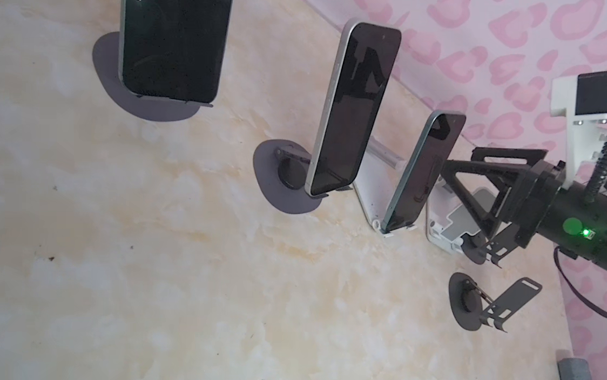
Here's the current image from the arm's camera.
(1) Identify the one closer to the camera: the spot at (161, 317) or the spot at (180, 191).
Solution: the spot at (161, 317)
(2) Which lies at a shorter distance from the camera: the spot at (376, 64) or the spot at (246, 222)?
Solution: the spot at (376, 64)
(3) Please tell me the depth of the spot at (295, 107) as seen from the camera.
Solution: 46.2 centimetres
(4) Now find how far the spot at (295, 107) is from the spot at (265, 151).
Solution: 8.1 centimetres
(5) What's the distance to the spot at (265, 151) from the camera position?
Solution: 41.0 centimetres
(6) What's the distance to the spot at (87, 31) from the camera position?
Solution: 36.3 centimetres
